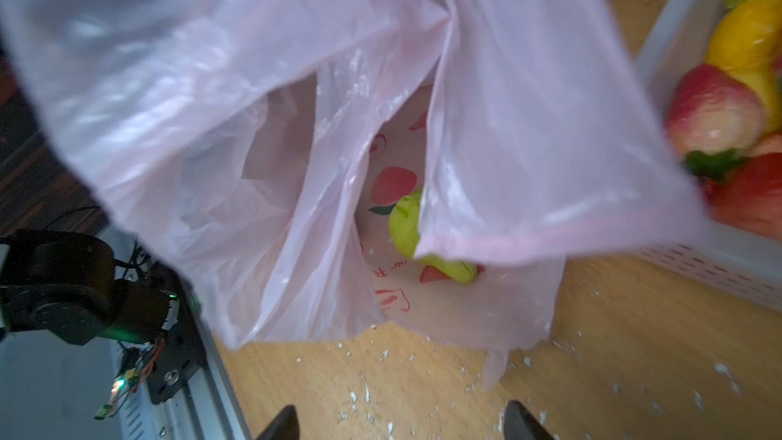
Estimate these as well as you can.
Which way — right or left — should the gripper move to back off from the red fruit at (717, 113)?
Left
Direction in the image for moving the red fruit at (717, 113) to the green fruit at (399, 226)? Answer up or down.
Down
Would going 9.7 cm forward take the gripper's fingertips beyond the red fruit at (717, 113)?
Nope
